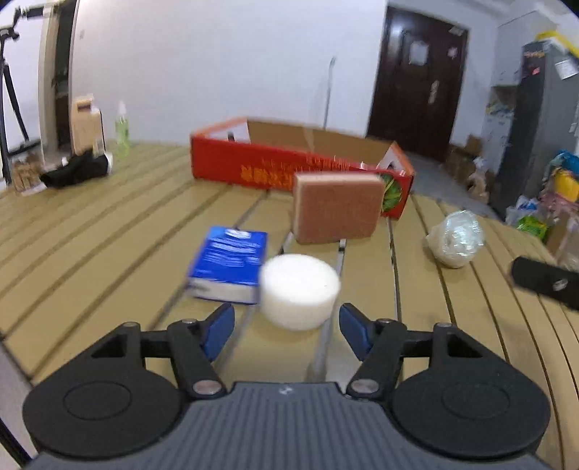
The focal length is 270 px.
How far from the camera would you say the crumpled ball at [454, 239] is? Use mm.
That's 253 millimeters.
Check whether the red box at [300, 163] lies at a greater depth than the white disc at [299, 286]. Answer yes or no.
Yes
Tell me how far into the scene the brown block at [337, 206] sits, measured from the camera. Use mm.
278 millimeters or so.
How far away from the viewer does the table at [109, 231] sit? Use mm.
Somewhere near 262 millimeters.
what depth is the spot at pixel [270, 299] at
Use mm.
Roughly 184 millimeters.
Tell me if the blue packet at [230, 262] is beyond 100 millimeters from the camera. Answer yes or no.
Yes
